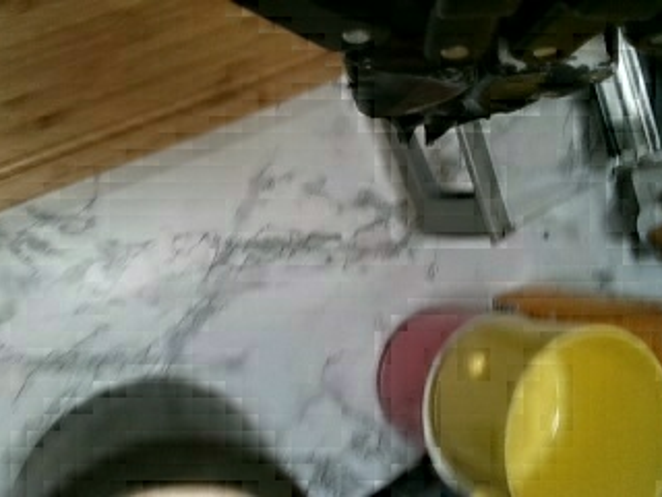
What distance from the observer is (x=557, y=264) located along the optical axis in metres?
0.52

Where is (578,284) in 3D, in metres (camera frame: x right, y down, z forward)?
(0.201, 0.029, 0.529)

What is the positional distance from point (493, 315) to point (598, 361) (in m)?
0.06

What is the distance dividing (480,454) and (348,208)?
20.0cm

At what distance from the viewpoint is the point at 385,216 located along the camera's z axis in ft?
1.54

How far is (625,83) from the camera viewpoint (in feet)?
1.61

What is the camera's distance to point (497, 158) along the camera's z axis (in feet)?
1.64

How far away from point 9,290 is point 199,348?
12.1cm

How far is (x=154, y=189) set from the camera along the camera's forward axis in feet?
1.35

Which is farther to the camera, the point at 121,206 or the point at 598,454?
the point at 121,206

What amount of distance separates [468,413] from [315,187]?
191 millimetres

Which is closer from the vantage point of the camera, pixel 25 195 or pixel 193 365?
pixel 25 195

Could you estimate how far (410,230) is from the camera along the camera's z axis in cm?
47.5

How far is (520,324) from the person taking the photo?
0.36 metres

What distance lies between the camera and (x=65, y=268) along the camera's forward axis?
391 mm

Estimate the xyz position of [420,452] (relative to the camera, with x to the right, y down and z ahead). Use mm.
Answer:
(65, 149, 470)

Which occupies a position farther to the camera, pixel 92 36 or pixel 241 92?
pixel 241 92

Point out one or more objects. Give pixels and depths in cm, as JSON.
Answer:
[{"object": "yellow plastic cup", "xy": [576, 408], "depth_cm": 38.2}]
